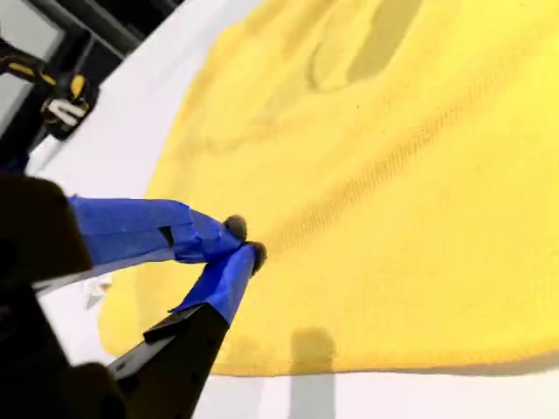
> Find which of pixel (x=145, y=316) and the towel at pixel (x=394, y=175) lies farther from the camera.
It's pixel (x=145, y=316).
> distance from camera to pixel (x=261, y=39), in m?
The depth is 0.323 m.
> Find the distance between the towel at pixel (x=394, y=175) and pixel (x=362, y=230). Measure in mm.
I'd say 30 mm.
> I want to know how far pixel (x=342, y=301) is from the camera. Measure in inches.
Depth: 7.0 in.
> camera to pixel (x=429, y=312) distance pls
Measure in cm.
Approximately 15.2 cm.
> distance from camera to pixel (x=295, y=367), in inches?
That's 7.1 in.
